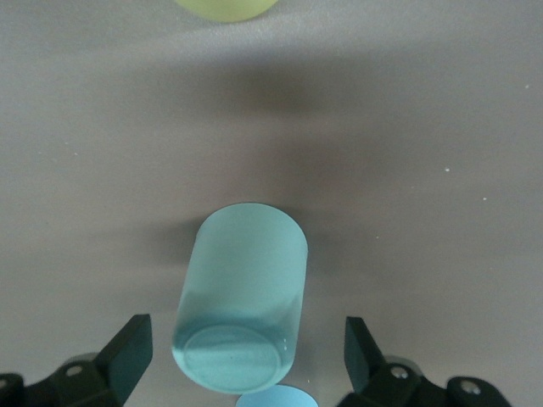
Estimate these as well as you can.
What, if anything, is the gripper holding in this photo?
nothing
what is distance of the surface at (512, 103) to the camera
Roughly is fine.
172 millimeters.
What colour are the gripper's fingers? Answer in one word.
black
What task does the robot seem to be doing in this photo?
reaching to grasp a cup
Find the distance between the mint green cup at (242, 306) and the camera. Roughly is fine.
138 millimeters.
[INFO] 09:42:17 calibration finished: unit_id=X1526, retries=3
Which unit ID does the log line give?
X1526
